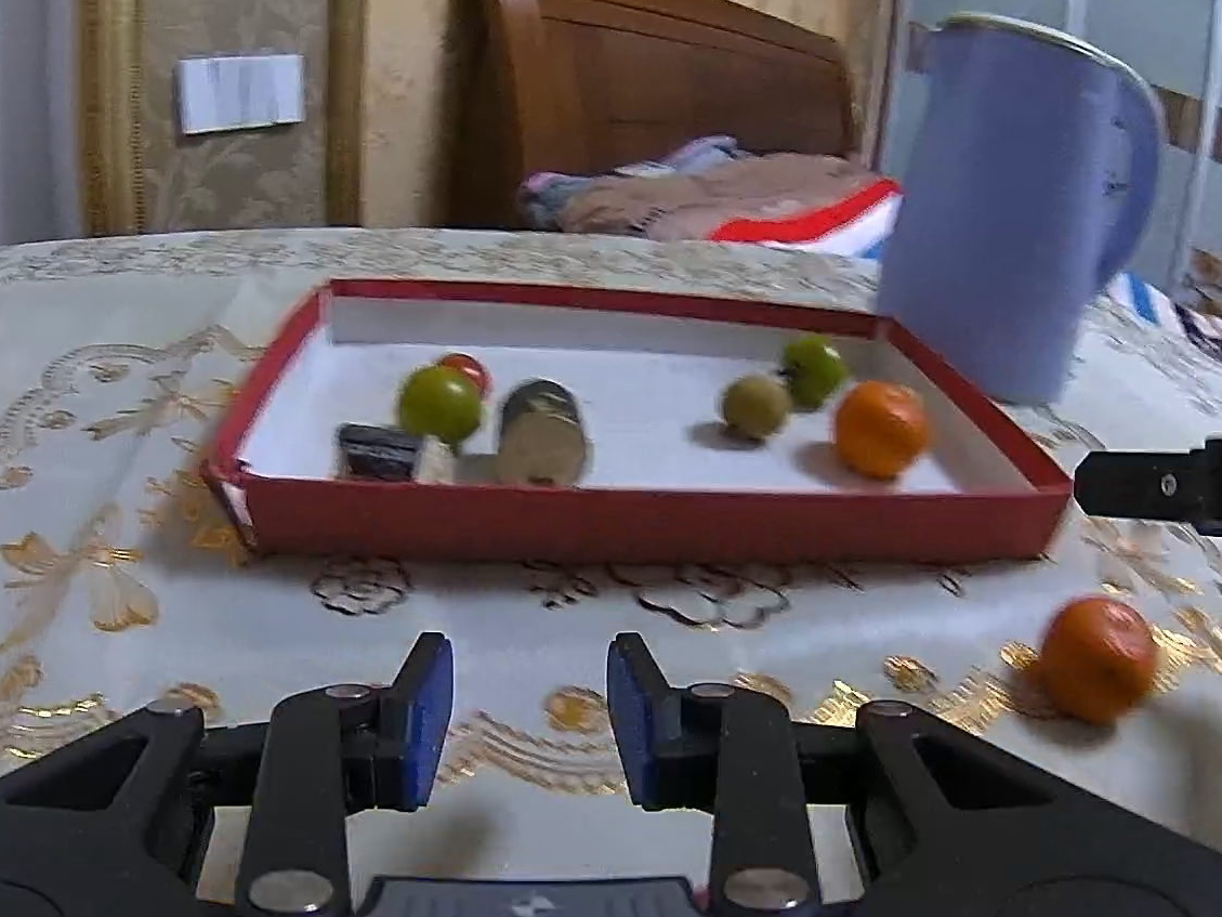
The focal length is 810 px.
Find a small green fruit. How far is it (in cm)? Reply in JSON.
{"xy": [757, 405], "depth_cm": 34.6}
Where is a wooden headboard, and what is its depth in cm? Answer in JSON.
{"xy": [594, 67], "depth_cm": 133.6}
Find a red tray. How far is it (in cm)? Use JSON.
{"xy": [667, 493], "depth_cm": 25.4}
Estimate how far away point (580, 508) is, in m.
0.255
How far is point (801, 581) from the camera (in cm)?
27.3
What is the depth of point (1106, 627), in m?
0.209
